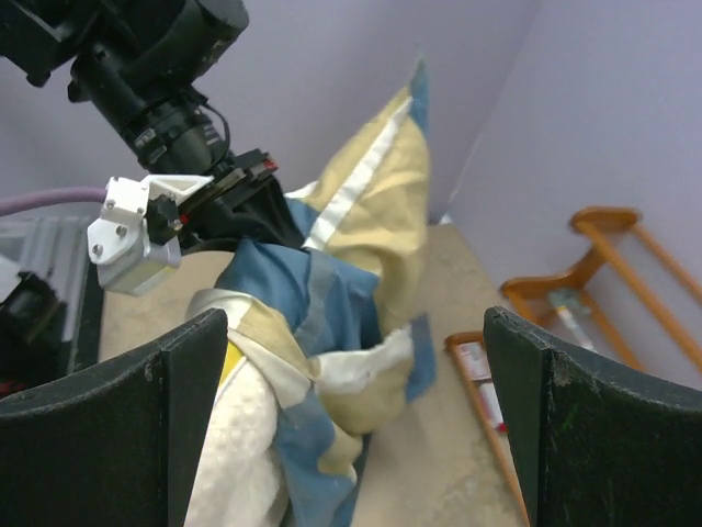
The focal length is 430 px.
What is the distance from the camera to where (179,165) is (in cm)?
28.3

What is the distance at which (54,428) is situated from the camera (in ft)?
0.214

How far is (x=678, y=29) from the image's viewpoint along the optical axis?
1.739 feet

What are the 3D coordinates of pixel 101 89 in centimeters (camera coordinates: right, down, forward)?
(-16.5, -11.6, 27.4)

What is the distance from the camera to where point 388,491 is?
557mm

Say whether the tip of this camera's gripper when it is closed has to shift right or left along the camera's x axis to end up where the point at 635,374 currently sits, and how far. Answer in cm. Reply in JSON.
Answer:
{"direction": "right", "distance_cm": 5.8}

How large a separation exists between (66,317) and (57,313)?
14mm

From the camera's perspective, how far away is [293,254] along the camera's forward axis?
0.331m

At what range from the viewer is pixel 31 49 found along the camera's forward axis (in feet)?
0.822

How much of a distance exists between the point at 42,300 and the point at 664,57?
32.44 inches

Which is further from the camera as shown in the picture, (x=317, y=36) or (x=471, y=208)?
(x=471, y=208)

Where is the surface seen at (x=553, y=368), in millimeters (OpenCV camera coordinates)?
(44, 22, 97)

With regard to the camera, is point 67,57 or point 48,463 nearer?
point 48,463

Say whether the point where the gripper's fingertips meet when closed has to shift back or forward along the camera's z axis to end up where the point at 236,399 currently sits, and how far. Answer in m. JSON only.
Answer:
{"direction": "forward", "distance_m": 0.130}

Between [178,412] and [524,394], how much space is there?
0.090m

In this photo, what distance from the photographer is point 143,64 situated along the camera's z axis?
0.260 meters

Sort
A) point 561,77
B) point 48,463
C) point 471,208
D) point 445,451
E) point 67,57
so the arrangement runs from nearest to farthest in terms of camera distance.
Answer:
point 48,463, point 67,57, point 445,451, point 561,77, point 471,208

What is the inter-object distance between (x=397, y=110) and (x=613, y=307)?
45.6cm

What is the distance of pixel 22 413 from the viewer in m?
0.061

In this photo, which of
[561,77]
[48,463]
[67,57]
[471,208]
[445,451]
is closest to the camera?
[48,463]

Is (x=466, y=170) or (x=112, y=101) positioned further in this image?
(x=466, y=170)

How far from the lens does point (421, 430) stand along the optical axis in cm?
62.6

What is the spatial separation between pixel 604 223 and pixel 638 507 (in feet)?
1.915

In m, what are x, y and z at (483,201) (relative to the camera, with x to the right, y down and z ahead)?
(0.261, -0.142, 0.900)

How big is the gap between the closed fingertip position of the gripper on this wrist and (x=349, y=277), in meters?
0.214

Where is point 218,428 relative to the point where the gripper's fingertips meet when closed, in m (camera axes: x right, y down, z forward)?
(-0.087, 0.085, 0.121)

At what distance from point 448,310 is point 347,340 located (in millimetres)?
471
